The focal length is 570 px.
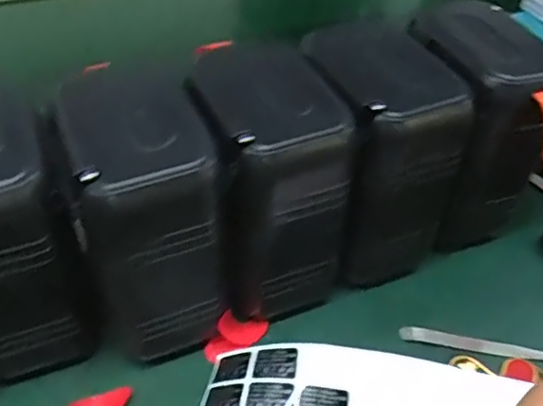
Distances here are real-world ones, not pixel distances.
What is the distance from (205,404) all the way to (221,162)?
152 mm

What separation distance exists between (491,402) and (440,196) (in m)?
0.128

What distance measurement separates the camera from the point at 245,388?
13.29 inches

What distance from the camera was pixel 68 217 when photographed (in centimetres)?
28.2

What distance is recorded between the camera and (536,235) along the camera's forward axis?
0.455 meters

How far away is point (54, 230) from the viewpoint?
285mm

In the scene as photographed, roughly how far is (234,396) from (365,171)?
0.502 ft

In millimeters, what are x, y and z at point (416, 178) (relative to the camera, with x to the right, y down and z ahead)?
(89, -15, 353)

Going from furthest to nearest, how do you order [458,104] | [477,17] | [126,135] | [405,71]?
1. [477,17]
2. [405,71]
3. [458,104]
4. [126,135]

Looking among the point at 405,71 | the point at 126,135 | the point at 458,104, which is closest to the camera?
the point at 126,135

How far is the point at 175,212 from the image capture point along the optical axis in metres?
0.286

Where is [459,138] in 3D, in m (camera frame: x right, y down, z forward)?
(0.113, -0.038, 0.345)

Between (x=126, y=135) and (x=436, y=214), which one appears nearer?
(x=126, y=135)

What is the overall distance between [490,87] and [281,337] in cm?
21.1

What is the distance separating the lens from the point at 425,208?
1.231 feet

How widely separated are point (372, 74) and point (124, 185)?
0.195 meters

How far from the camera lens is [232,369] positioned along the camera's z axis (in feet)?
1.164

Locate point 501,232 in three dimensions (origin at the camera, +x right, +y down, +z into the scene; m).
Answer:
(0.180, 0.023, 0.450)

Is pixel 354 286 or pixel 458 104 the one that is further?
pixel 354 286

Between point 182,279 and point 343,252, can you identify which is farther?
point 343,252

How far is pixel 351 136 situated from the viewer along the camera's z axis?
31.3 cm

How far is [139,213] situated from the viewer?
28.0 cm

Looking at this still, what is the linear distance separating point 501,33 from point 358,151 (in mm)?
158
